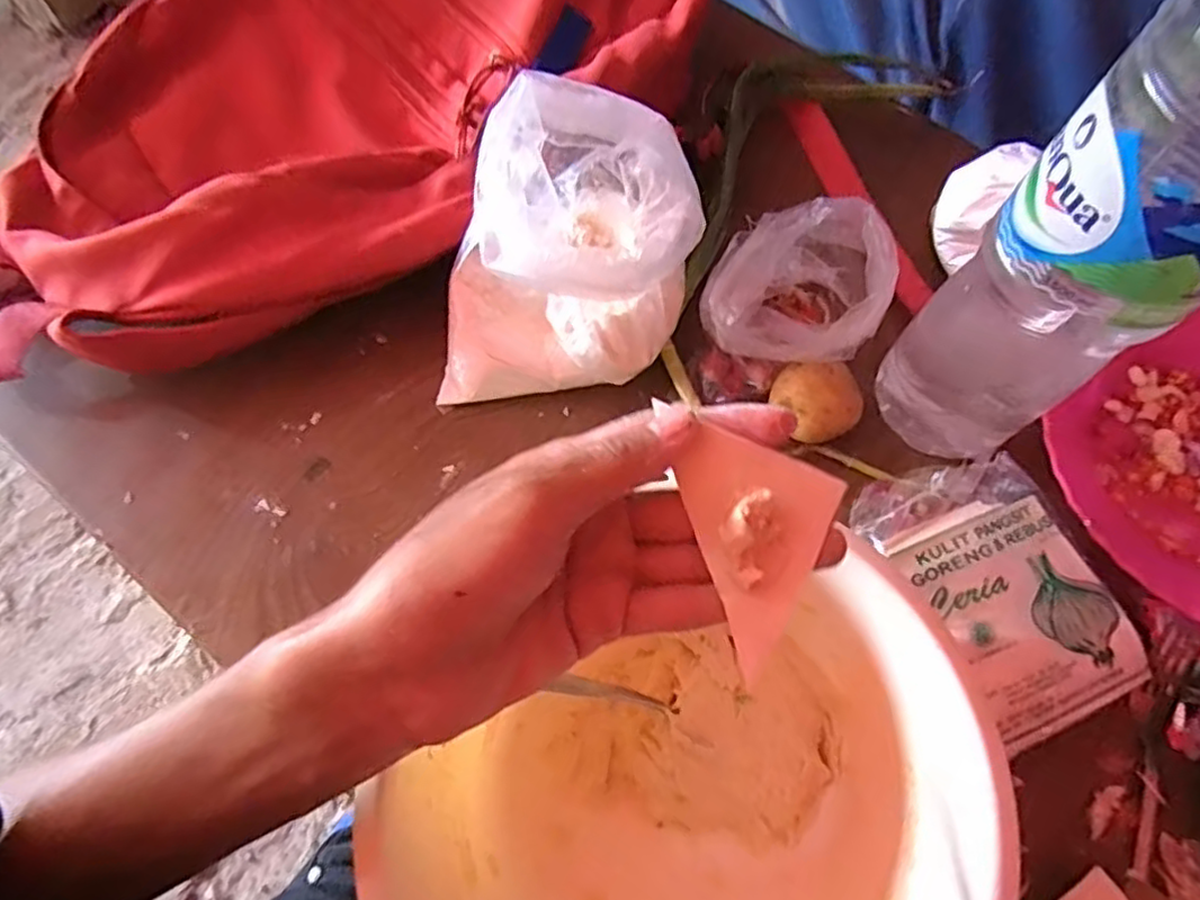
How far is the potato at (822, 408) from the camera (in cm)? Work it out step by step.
Edges: (768, 402), (864, 402)
Physical size ≈ 5.7 cm
Size in pixels = 864 - 768 = 96 px
Focal length ≈ 700 px
Depth = focal length · physical size / size in pixels = 700 · 5.7 / 96 = 41.6 cm
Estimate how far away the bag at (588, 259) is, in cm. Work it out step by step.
Edges: (541, 71), (541, 394)
Physical size ≈ 18.5 cm
Size in pixels = 394 - 71 = 323 px
Depth = focal length · physical size / size in pixels = 700 · 18.5 / 323 = 40.1 cm
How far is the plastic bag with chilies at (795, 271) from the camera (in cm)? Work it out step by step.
Edges: (706, 281), (897, 279)
Physical size ≈ 11.3 cm
Size in pixels = √((897 - 706)² + (281 - 279)²) = 191 px
Depth = focal length · physical size / size in pixels = 700 · 11.3 / 191 = 41.4 cm
